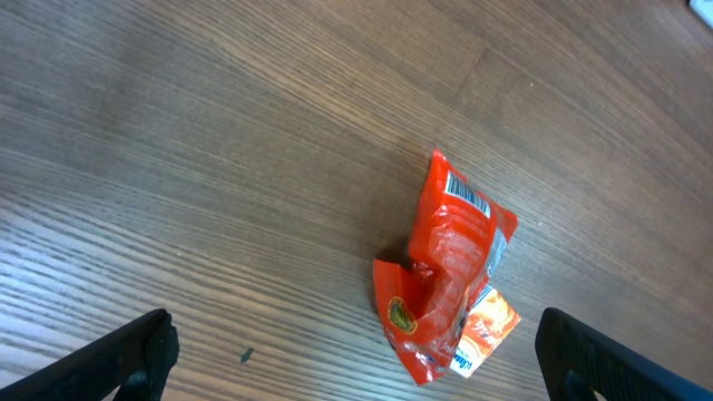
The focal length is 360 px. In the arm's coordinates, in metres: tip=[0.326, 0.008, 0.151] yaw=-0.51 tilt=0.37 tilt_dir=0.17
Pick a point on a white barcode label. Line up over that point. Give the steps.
White barcode label: at (468, 198)
Spot straight below the gripper: (288, 197)
Gap right in the image ≈ 0.120 m
Gap up in the image ≈ 0.000 m
Image right, in the arm's axes = (cos(yaw), sin(yaw)) = (cos(-0.51), sin(-0.51)) = (0.873, -0.488)
Image up, in the arm's axes = (-sin(yaw), cos(yaw)) = (0.488, 0.873)
Move = gap right * image right + gap up * image up = 0.120 * (0.873, -0.488) + 0.000 * (0.488, 0.873) = (0.105, -0.059) m
New position = tip + move = (0.326, 0.008) + (0.105, -0.059) = (0.431, -0.051) m
Length of the move = sqrt(0.105^2 + (-0.059)^2) = 0.120 m
Already lined up (within 0.02 m)? 0.120 >= 0.02, so no
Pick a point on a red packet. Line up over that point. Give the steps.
Red packet: at (451, 251)
Spot straight below the gripper: (288, 197)
Gap right in the image ≈ 0.101 m
Gap up in the image ≈ -0.032 m
Image right, in the arm's axes = (cos(yaw), sin(yaw)) = (cos(-0.51), sin(-0.51)) = (0.873, -0.488)
Image up, in the arm's axes = (-sin(yaw), cos(yaw)) = (0.488, 0.873)
Move = gap right * image right + gap up * image up = 0.101 * (0.873, -0.488) + (-0.032) * (0.488, 0.873) = (0.073, -0.077) m
New position = tip + move = (0.326, 0.008) + (0.073, -0.077) = (0.399, -0.069) m
Length of the move = sqrt(0.073^2 + (-0.077)^2) = 0.106 m
Already lined up (within 0.02 m)? 0.106 >= 0.02, so no
